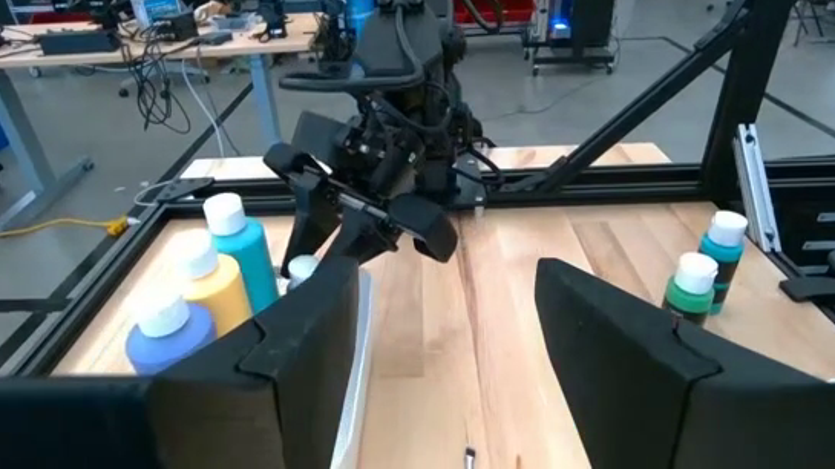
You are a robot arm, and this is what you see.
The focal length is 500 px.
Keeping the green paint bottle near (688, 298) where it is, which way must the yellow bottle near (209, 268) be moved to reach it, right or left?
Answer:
right
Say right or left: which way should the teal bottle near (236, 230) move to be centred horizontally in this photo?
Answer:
right
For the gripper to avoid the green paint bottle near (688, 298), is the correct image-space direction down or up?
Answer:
up
